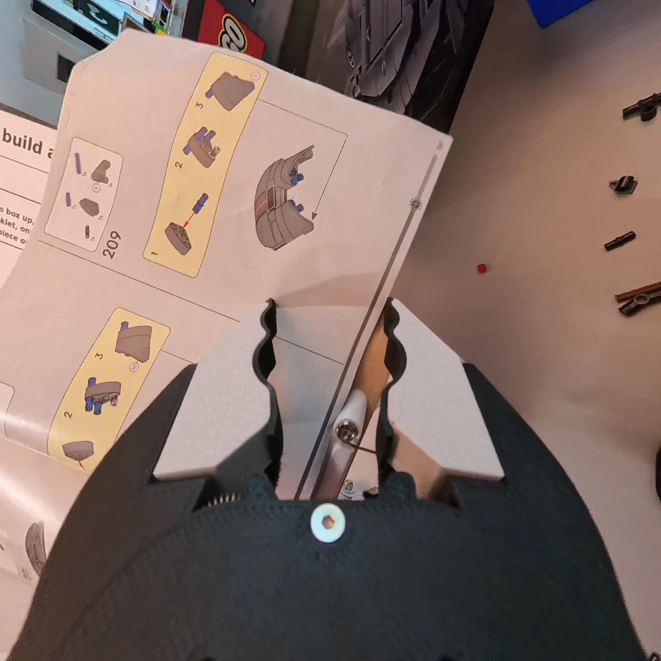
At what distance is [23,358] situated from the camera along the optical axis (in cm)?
13.7

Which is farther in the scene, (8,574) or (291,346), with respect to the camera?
(8,574)

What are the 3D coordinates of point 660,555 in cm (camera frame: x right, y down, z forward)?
(20.5, 14.0, 17.2)

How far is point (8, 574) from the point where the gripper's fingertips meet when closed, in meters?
0.295

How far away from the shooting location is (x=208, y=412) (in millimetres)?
74

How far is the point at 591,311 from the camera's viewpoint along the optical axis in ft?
0.687

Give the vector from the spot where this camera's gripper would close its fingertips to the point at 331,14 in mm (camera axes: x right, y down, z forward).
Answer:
(0, -223, 58)

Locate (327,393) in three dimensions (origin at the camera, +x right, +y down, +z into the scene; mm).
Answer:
(-2, 32, 141)

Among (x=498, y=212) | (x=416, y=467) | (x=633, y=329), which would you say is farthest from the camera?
(x=498, y=212)

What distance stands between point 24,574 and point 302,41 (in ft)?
1.391

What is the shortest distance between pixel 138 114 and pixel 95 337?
11.4 centimetres

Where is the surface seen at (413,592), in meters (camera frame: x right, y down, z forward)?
(0.012, 0.039, 0.042)

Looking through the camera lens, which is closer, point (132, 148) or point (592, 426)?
point (132, 148)

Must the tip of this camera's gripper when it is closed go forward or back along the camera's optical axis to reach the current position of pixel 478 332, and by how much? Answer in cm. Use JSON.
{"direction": "forward", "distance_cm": 11.6}

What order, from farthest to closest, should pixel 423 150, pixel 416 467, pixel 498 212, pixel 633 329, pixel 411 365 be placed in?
pixel 498 212 > pixel 633 329 > pixel 423 150 > pixel 411 365 > pixel 416 467

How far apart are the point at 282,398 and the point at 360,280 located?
0.071 m

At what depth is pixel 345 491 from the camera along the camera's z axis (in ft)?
1.074

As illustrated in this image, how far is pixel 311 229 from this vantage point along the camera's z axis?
0.459ft

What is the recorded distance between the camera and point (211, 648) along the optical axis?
37 mm

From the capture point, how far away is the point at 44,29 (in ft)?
13.719

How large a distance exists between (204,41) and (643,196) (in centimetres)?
31.4

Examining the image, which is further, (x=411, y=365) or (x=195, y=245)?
(x=195, y=245)

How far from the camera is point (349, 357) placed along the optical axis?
0.141 meters

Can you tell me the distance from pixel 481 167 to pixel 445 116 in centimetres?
8.3

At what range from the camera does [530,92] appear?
0.259 m

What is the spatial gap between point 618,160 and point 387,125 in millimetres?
203

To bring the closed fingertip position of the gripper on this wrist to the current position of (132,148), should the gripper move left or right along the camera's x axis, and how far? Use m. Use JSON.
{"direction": "left", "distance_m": 0.100}
